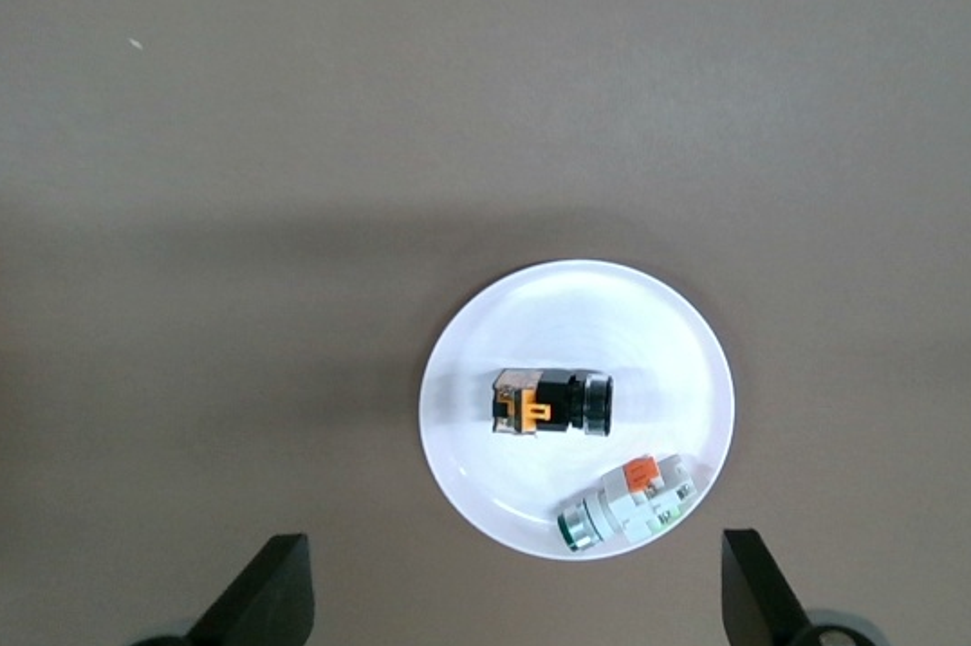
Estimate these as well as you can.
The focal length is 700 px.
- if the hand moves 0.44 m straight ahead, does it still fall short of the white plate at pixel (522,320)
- No.
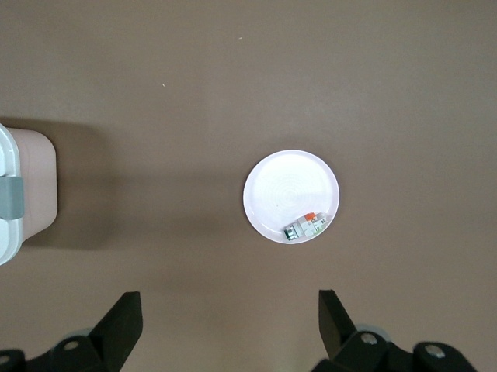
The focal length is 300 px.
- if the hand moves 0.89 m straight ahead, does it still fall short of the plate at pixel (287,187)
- No.
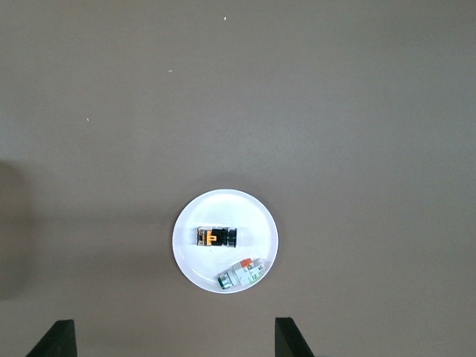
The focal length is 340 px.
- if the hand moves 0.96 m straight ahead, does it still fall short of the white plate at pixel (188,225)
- No.
